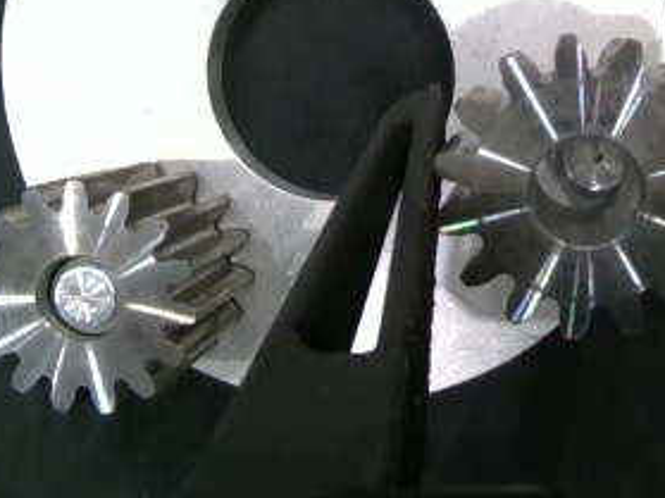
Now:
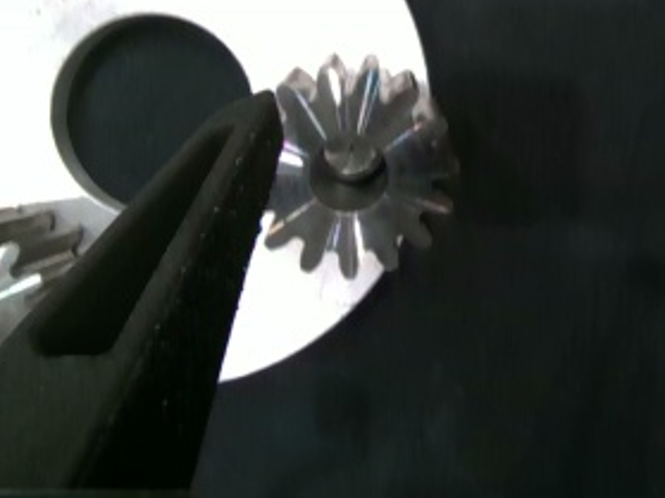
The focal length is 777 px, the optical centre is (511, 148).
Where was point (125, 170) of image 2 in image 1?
[283, 134]
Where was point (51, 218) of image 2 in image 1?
[194, 183]
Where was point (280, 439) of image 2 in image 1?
[425, 480]
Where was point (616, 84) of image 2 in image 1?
out of view
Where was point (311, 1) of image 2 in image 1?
out of view
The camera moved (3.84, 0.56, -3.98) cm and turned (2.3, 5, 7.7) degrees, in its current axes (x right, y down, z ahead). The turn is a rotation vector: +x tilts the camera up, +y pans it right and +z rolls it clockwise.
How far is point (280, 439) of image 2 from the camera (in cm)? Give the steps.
Same point in image 1: (425, 480)
Lens distortion: small
Without the rotation = (425, 480) rotated by (-2.3, -5, -7.7) degrees = (403, 535)
Parallax in x = 403 - 280 = 123 px
Pixels from centre = 403 - 511 = -108 px
Depth = (focal length * move right - pixels from centre * move ahead) / parallax = (777 * 3.84 - (-108) * (-3.98)) / 123 = (2983.68 - 429.84) / 123 = 2553.84 / 123 = 20.8 cm
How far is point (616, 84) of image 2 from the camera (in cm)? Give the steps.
Same point in image 1: out of view, so can't triangulate
Estimated depth: about 20.3 cm
